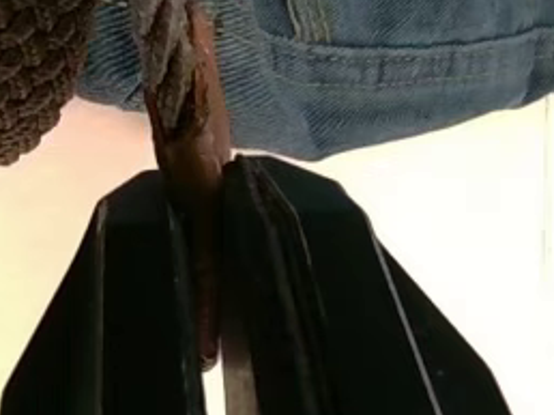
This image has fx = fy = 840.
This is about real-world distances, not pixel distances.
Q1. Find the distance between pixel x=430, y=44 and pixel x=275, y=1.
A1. 62 mm

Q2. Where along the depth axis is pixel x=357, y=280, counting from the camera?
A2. 72 mm

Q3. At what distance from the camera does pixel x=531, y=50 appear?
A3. 287 mm

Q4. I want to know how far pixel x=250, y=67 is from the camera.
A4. 175 mm

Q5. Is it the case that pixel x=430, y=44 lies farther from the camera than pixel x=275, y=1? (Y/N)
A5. Y

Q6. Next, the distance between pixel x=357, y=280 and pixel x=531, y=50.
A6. 235 mm

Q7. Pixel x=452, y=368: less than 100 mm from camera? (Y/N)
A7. Y

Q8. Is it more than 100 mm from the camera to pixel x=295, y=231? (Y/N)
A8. N

